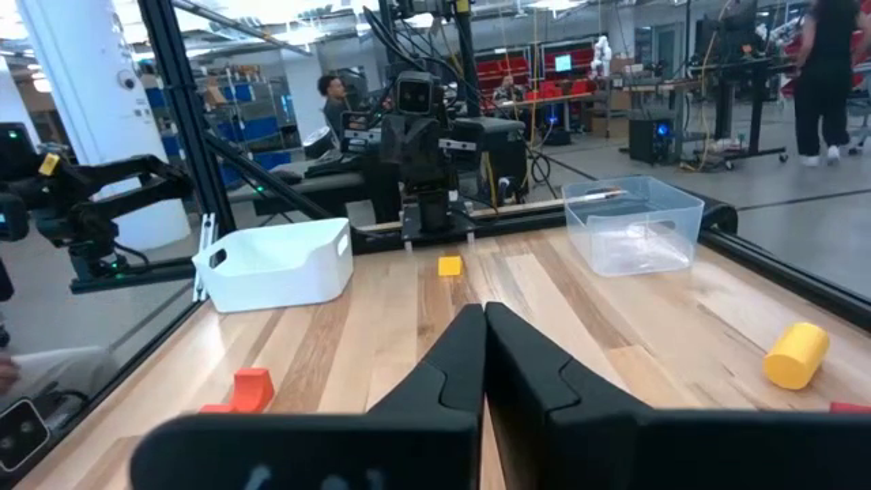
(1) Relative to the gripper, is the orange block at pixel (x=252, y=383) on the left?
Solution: Yes
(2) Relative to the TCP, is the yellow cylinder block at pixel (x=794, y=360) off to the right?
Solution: Yes
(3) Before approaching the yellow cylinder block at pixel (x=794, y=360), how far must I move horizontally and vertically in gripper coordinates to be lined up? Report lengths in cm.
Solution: 25.4cm to the right, 13.8cm down
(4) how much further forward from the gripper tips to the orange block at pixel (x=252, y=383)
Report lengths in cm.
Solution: Approx. 23.0cm
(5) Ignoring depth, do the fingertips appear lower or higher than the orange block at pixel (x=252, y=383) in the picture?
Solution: Higher
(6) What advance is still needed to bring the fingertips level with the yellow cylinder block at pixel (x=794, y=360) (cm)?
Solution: Approx. 18.2cm
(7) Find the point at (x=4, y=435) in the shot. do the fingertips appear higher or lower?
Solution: Higher
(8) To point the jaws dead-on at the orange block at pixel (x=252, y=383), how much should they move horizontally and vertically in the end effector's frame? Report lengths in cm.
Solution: 18.2cm to the left, 19.6cm down
